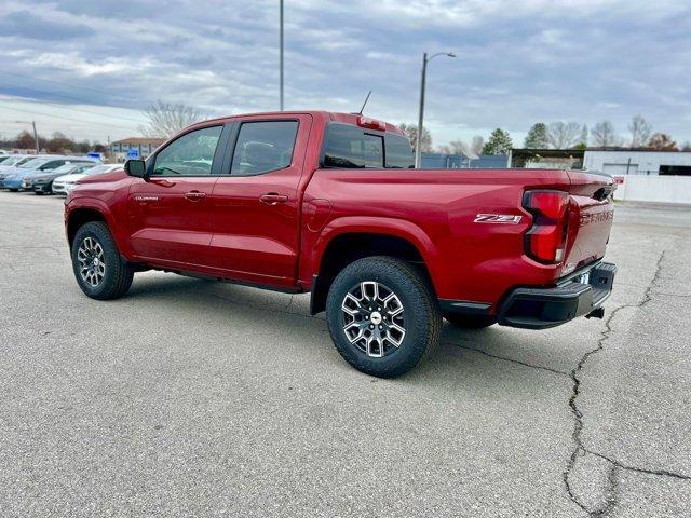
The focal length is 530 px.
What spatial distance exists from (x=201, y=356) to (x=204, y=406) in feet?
2.94

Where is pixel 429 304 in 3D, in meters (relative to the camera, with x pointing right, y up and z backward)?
(0.55, -0.30, -3.48)

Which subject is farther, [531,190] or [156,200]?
[156,200]

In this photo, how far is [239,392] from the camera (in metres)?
3.44

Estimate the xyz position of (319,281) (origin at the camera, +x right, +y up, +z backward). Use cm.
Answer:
(-20, -17, -399)

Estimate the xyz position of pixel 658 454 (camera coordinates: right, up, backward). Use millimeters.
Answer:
(1658, -1040, -2787)

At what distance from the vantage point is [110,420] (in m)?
3.02

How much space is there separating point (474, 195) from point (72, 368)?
3029 millimetres

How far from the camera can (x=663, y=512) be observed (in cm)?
232

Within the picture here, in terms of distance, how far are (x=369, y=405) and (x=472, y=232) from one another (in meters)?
1.25

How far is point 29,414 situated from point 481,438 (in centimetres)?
260

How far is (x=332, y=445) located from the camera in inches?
111

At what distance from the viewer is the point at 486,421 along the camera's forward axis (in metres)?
3.12

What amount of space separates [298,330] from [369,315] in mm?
1289

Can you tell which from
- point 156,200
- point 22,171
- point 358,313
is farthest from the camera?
point 22,171

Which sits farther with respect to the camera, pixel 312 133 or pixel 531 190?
pixel 312 133

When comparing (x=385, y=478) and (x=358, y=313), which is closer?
(x=385, y=478)

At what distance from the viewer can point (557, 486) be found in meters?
2.50

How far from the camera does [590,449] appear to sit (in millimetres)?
2834

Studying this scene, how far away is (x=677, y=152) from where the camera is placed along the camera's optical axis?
42.1 metres

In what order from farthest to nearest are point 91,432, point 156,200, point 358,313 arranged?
point 156,200 → point 358,313 → point 91,432

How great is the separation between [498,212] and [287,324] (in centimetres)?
257

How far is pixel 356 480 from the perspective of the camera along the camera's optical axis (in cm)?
251
